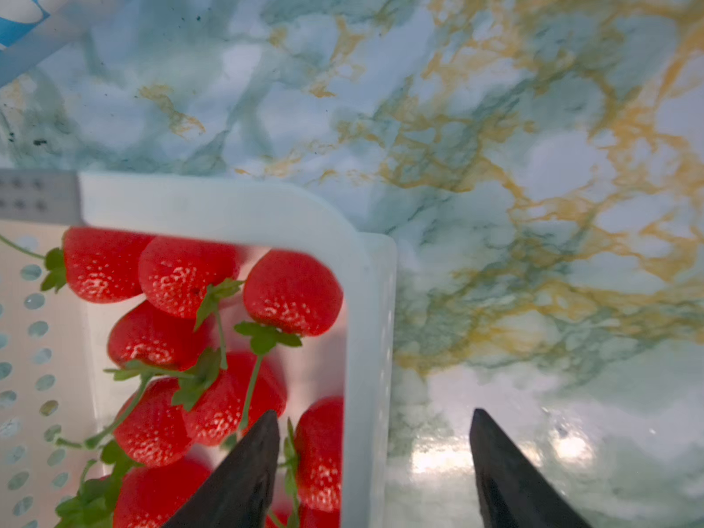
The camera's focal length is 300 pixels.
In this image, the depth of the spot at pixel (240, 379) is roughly 13 cm.
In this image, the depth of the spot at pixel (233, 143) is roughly 14 cm.
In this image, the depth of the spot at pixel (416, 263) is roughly 13 cm.
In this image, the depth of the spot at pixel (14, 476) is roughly 17 cm.
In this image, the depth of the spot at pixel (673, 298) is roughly 10 cm.
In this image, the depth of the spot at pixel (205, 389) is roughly 13 cm.
